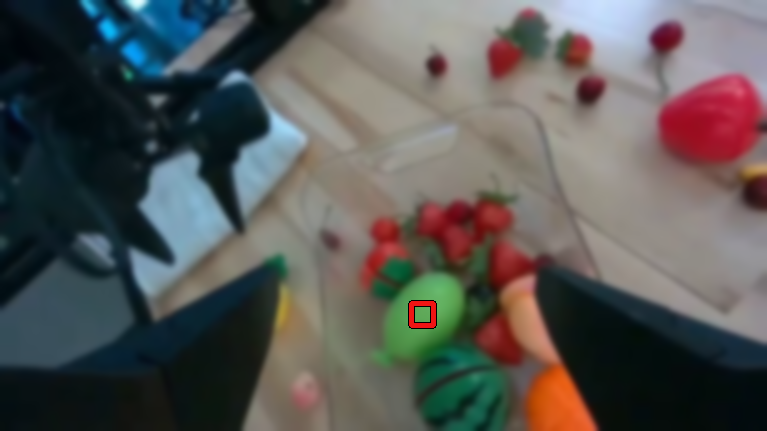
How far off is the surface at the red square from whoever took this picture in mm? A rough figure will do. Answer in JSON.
{"value_mm": 272}
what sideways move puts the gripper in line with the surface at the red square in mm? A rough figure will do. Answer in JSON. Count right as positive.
{"right_mm": 17}
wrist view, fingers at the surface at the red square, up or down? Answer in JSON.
{"value": "down"}
